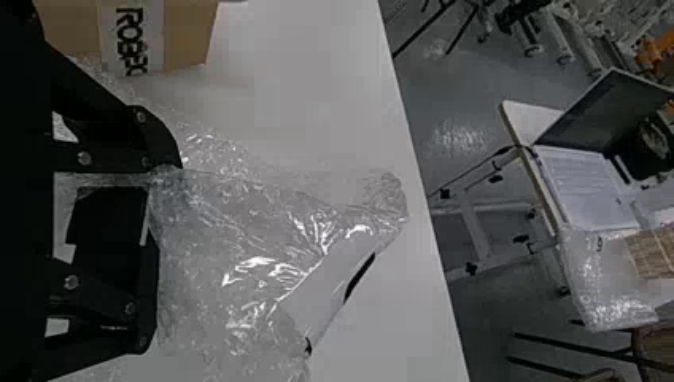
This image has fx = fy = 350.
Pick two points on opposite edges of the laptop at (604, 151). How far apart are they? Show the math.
True size ≈ 37.5 cm
Edge pixels: (566, 219), (646, 80)
Size in the image = √((646 - 566)² + (219 - 80)²) = 160 px
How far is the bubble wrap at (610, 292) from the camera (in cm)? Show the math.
True size ≈ 21.1 cm
Edge pixels: (592, 233), (621, 328)
Size in the image = √((621 - 592)² + (328 - 233)²) = 99 px
Distance = focal length × true size / size in the image = 350 × 21.1 / 99 = 74.6 cm
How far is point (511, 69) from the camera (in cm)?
279.3
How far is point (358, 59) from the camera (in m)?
0.536
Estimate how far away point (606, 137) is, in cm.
98.6
